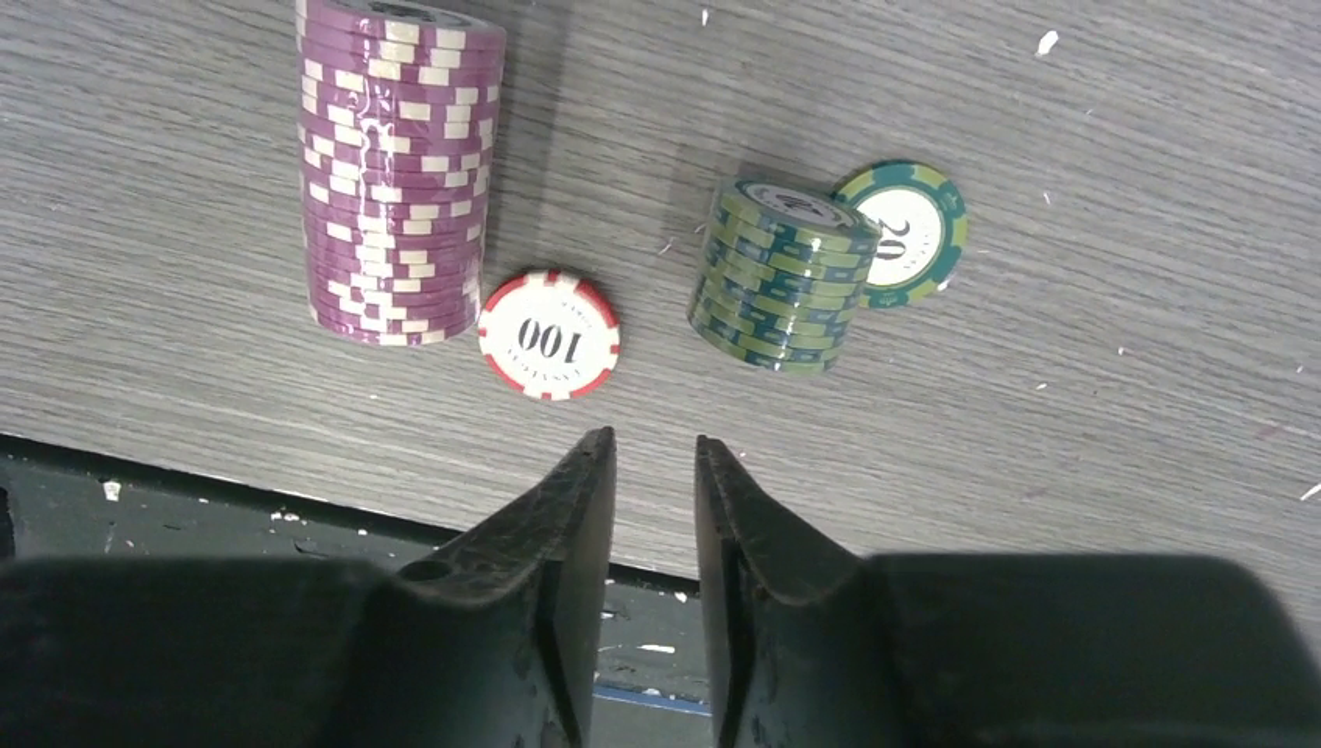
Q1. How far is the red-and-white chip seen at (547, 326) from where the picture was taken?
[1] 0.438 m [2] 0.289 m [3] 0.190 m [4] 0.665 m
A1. [3]

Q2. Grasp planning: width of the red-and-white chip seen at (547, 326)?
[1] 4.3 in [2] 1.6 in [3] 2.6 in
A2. [2]

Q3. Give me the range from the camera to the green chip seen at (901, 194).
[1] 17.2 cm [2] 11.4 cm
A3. [1]

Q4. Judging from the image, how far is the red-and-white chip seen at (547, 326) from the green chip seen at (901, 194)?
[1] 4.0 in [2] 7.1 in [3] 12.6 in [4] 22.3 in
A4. [1]

